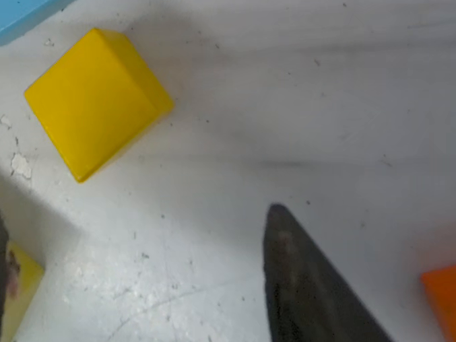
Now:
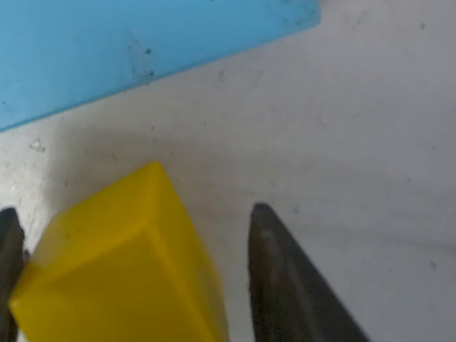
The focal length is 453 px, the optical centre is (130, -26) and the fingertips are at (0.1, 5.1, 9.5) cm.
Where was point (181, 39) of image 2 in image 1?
out of view
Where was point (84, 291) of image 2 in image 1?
[71, 89]
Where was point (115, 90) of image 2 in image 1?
out of view
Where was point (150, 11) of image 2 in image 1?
out of view
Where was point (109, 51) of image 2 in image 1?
out of view
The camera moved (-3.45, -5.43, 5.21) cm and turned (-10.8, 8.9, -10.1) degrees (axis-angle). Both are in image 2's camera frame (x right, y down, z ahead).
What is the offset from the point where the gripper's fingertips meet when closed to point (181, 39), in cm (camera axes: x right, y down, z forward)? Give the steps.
In image 1: out of view, so can't triangulate
Depth ≈ 9.3 cm
Right of the camera = (x − centre x) × depth / focal length = (181 − 130) × 9.3 / 453 = 1.0 cm
Down from the camera = (y − centre y) × depth / focal length = (39 − (-26)) × 9.3 / 453 = 1.3 cm
Offset = (right, down, depth) − fingertips = (1.0, 1.3, 9.3) − (0.1, 5.1, 9.5) = (0.9, -3.8, -0.2) cm
Between the fingers? no
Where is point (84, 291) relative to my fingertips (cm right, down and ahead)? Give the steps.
In image 1: (71, 89)
Lens distortion: small
Without the rotation = (71, 89) rotated by (10.8, -8.9, 10.1) degrees = (-12, -14)
Parallax in y = -14 − 291 = -305 px
Pixels from centre = -14 − (-26) = 12 px
Depth = (focal length × move down − pixels from centre × move ahead) / parallax = (453 × (-5.43) − 12 × 5.21) / (-305) = (-2459.79 − 62.52) / (-305) = -2522.31 / (-305) = 8.3 cm
Right of the camera ≈ -0.8 cm
Down from the camera ≈ 5.4 cm
Offset = (right, down, depth) − fingertips = (-0.8, 5.4, 8.3) − (0.1, 5.1, 9.5) = (-0.9, 0.3, -1.2) cm
Between the fingers? yes
